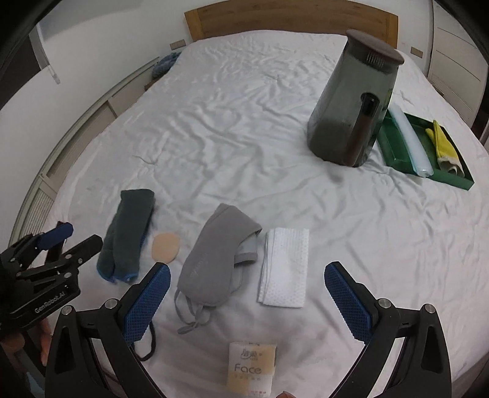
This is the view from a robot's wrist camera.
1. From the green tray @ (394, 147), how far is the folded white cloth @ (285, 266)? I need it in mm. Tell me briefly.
~329 mm
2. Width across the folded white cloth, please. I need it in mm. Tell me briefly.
Around 54 mm, I'd say.
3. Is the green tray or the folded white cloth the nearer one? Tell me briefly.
It looks like the folded white cloth is nearer.
